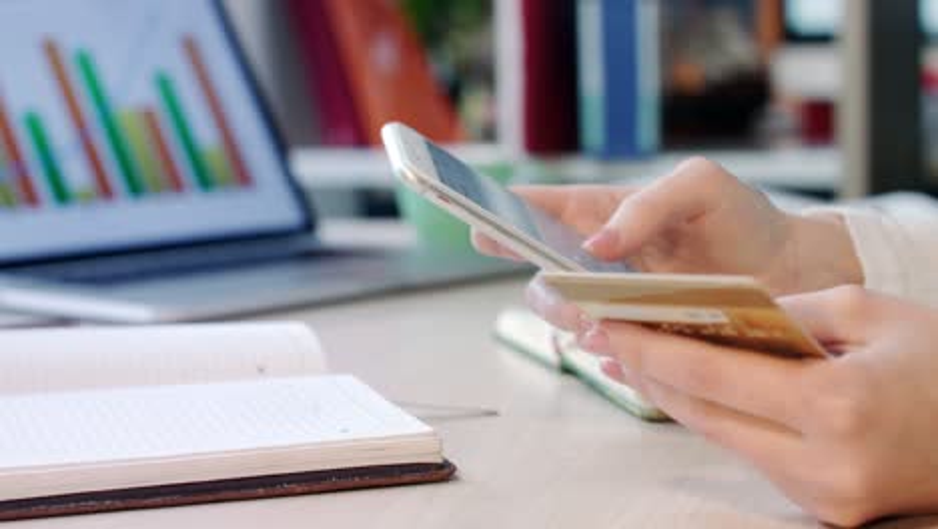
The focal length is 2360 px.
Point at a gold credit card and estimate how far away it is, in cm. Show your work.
Pixel: (690, 309)
Opposite edges: (544, 279), (826, 353)
Span in pixels = sqrt((826 - 544)^2 + (353 - 279)^2) = 292 px
True span: about 8.9 cm
Distance from the camera = focal length * true span / span in pixels = 2360 * 8.9 / 292 = 71.9 cm
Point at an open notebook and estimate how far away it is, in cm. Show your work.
Pixel: (568, 359)
Opposite edges: (500, 315), (668, 419)
Span in pixels = sqrt((668 - 500)^2 + (419 - 315)^2) = 198 px
True span: about 8.2 cm
Distance from the camera = focal length * true span / span in pixels = 2360 * 8.2 / 198 = 97.7 cm
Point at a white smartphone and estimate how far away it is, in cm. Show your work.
Pixel: (488, 205)
Opposite edges: (381, 135), (628, 271)
Span in pixels = sqrt((628 - 381)^2 + (271 - 135)^2) = 282 px
True span: about 9.5 cm
Distance from the camera = focal length * true span / span in pixels = 2360 * 9.5 / 282 = 79.5 cm
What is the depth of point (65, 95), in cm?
124.8
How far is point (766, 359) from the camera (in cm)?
73.6
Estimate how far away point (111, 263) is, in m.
1.238
